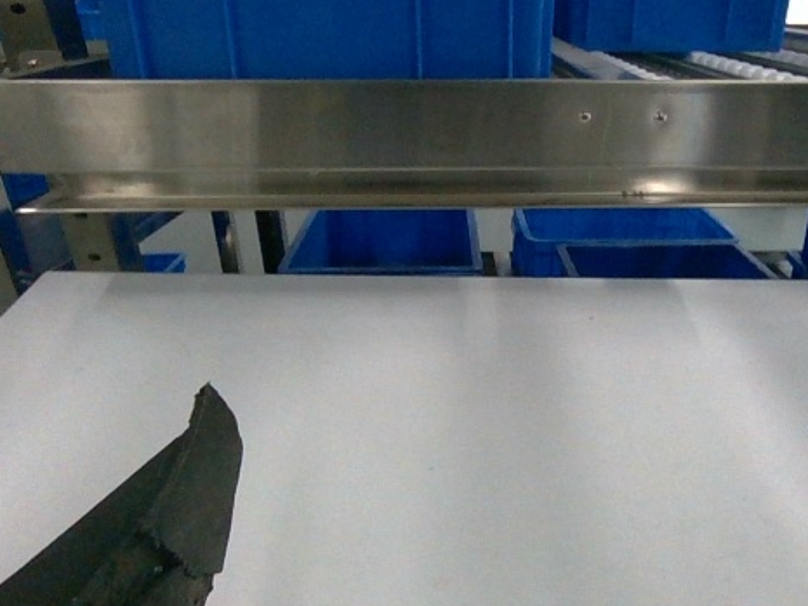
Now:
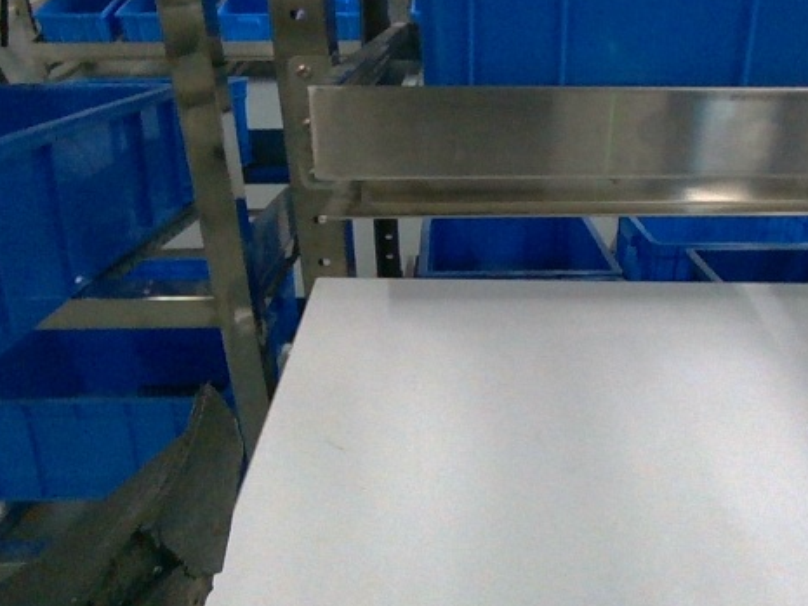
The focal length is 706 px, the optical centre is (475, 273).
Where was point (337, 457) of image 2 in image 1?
out of view
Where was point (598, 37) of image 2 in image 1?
[267, 30]
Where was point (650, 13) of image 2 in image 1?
[315, 5]
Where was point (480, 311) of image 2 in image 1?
[194, 304]
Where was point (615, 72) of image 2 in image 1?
[292, 64]
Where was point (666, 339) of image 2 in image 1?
[361, 332]
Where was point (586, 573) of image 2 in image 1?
hidden
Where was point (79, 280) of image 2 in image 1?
out of view
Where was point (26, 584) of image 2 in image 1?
on the gripper
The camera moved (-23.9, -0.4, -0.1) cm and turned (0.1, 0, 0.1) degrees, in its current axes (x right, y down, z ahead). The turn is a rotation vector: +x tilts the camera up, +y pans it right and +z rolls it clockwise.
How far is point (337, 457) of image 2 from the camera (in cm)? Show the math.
Match in image 1: out of view, so can't triangulate
Depth ≈ 44.4 cm
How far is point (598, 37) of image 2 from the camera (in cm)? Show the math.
Match in image 1: (267, 30)
Lens distortion: small
Corrected for the turn = (267, 30) rotated by (-0.1, 0, -0.1) degrees = (267, 32)
Disparity in x = 267 - 598 = -331 px
Pixels from centre = 267 - 475 = -208 px
Depth = (focal length * move right - pixels from centre * move ahead) / disparity = (706 * (-23.9) - (-208) * (-0.1)) / (-331) = (-16873.4 - 20.8) / (-331) = -16894.2 / (-331) = 51.0 cm
